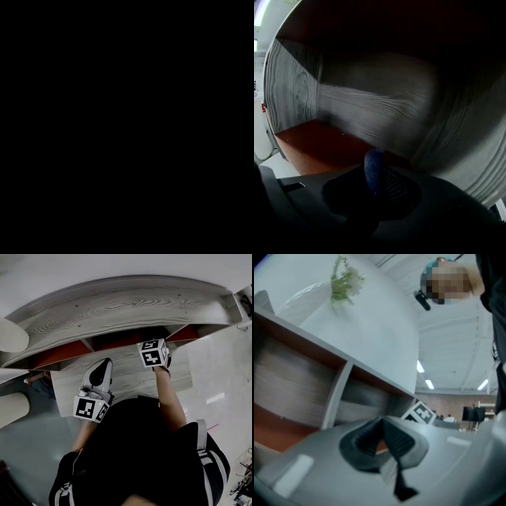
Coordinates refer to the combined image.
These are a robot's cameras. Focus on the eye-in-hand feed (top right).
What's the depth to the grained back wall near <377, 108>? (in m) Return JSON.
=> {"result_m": 0.146}
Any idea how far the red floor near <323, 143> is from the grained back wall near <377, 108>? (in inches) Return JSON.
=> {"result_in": 5.2}
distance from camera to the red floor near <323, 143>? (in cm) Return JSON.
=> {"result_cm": 12.7}
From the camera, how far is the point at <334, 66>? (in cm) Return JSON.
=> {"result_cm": 13.5}
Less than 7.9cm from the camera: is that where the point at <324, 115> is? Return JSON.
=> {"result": false}
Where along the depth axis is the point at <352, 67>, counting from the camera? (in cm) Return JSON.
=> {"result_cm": 12.8}
